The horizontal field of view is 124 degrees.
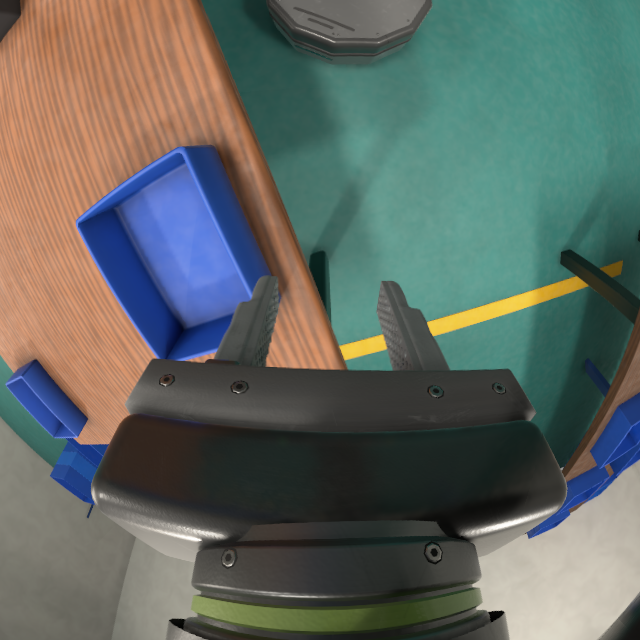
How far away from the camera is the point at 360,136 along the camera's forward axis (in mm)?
963

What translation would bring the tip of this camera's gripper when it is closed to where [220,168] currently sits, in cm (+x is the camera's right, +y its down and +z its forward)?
(-13.4, -18.2, 17.2)

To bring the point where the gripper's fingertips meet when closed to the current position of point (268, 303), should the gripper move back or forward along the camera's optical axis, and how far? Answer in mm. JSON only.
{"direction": "back", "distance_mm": 31}

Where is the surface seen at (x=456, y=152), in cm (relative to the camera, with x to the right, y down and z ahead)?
(54.9, -67.4, 97.1)

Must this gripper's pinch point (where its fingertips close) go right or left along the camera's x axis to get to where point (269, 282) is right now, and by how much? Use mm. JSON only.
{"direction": "left", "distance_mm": 31}

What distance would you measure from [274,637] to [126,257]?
1.574 feet

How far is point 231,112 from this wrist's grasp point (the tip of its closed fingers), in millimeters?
320

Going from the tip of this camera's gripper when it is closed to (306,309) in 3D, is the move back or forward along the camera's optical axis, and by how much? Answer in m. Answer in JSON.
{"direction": "forward", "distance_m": 0.313}

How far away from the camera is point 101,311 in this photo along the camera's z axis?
0.48 meters

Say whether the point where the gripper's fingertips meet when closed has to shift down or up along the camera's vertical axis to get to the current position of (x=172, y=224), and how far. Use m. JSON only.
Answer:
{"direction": "up", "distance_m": 0.127}

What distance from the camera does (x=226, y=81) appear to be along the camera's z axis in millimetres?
287

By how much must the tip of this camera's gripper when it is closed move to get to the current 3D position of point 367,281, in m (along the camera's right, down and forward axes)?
(0.208, -0.158, 1.142)

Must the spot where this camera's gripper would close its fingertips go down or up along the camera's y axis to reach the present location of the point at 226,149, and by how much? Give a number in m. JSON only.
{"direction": "up", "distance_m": 0.214}

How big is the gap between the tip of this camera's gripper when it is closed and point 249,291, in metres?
0.20

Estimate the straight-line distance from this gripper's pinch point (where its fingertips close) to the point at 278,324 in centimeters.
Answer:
33.9

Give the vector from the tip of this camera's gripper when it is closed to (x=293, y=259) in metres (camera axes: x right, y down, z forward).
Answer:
(-0.044, -0.075, 0.267)

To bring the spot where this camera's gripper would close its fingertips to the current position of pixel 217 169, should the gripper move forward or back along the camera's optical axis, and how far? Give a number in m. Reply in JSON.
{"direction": "forward", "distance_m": 0.161}

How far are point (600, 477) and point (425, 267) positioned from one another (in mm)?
2026

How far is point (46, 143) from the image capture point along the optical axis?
11.38 inches

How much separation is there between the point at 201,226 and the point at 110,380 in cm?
48.9
